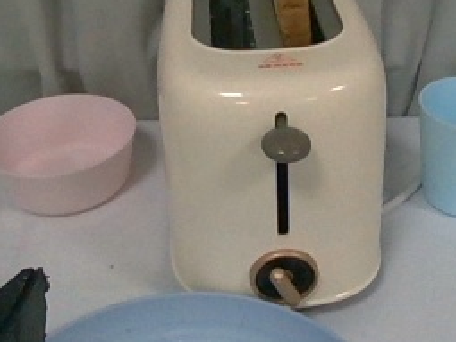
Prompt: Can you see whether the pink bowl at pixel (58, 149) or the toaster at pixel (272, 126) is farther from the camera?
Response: the pink bowl

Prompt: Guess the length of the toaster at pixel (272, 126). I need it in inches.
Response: 7.3 inches end to end.

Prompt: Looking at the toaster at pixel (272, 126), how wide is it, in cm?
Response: About 12.3 centimetres across.

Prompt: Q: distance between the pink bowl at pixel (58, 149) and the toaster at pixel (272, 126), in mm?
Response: 281 millimetres or so.

